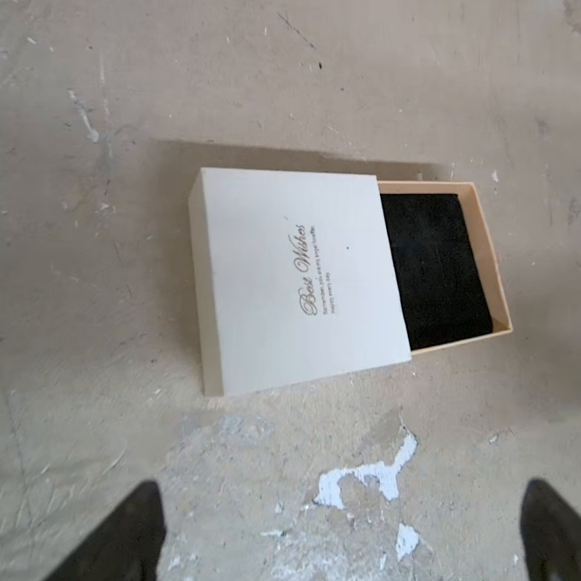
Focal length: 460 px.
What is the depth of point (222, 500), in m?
0.198
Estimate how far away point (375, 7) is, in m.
0.332
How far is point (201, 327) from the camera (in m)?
0.206
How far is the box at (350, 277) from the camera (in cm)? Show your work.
Actual size ≈ 8.9 cm
Edges: (341, 174), (359, 369)
Size in the image = √((359 - 341)² + (369 - 174)²) = 196 px
Distance from the camera = focal length · actual size / size in the image = 460 · 8.9 / 196 = 20.9 cm
